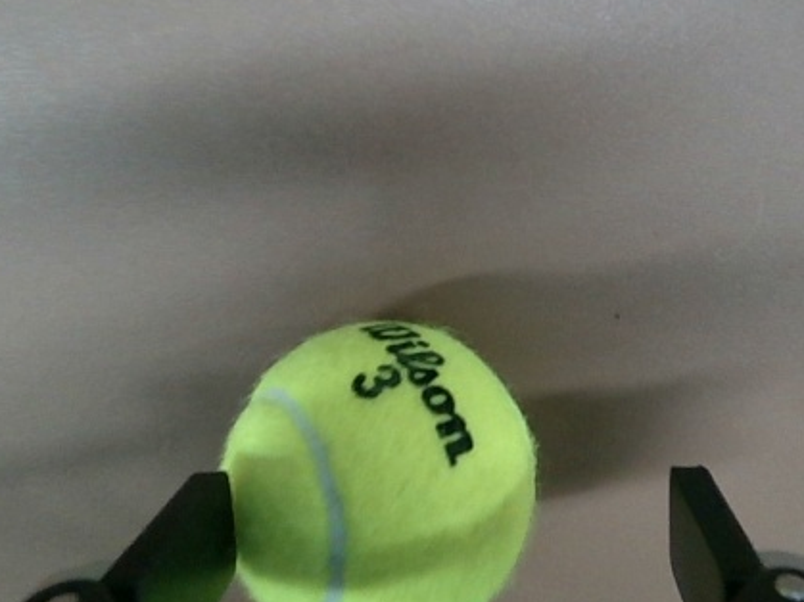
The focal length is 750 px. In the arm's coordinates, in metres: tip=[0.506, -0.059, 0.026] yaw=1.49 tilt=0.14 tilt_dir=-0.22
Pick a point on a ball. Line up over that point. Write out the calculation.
Ball: at (382, 484)
Where the gripper would land: (452, 487)
Offset right in the picture ~ -0.010 m
Offset up in the picture ~ 0.019 m
Picture right, in the arm's axes = (cos(yaw), sin(yaw)) = (cos(1.49), sin(1.49)) = (0.081, 0.997)
Picture up, in the arm's axes = (-sin(yaw), cos(yaw)) = (-0.997, 0.081)
Move = offset right * picture right + offset up * picture up = -0.010 * (0.081, 0.997) + 0.019 * (-0.997, 0.081) = (-0.020, -0.008) m
New position = tip + move = (0.506, -0.059) + (-0.020, -0.008) = (0.486, -0.067) m
Distance to move = sqrt((-0.020)**2 + (-0.008)**2) = 0.022 m
Lined up before the move (within 0.02 m)? 0.022 >= 0.02, so no
